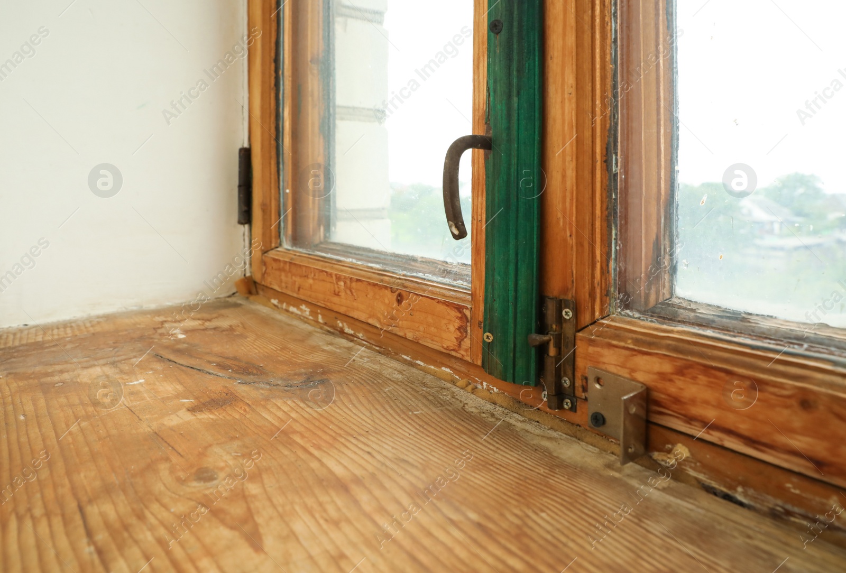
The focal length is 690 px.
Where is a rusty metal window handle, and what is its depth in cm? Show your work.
Pixel: (453, 180)
Edge pixels: (452, 238), (467, 135)
Size in the image = √((467 - 452)² + (238 - 135)²) = 104 px
Real size ≈ 8.4 cm
Distance = focal length · real size / size in the image = 690 · 8.4 / 104 = 55.7 cm
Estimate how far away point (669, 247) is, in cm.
54.2
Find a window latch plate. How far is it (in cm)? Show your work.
Pixel: (558, 351)
Edge pixels: (554, 296), (560, 409)
Size in the image = √((560 - 554)² + (409 - 296)²) = 113 px
Real size ≈ 9.1 cm
Distance = focal length · real size / size in the image = 690 · 9.1 / 113 = 55.6 cm
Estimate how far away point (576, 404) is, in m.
0.554
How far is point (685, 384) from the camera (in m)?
0.474
